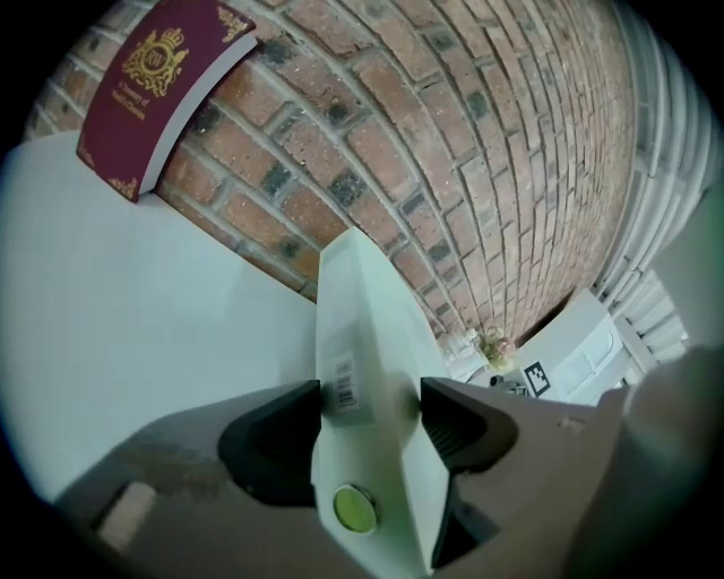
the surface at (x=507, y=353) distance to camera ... 0.441 m
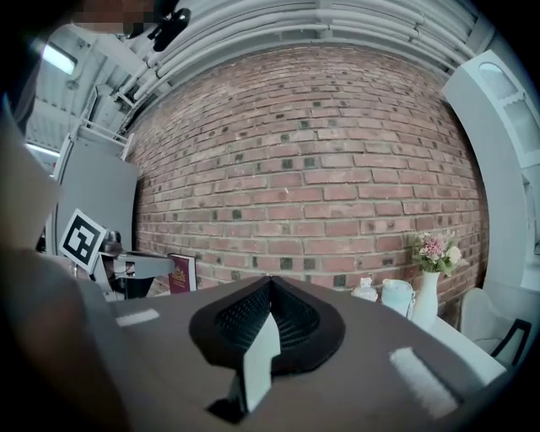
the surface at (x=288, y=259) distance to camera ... 0.408 m
